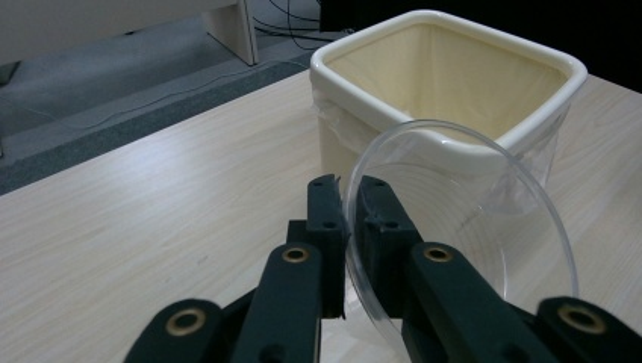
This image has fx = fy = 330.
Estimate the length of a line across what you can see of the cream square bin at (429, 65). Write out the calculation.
True span ≈ 17.2 cm
Opposite edges: (313, 93), (569, 99)
Span in pixels = √((569 - 313)² + (99 - 93)²) = 256 px
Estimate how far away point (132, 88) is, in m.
1.690
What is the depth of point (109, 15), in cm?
130.9
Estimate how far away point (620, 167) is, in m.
0.376
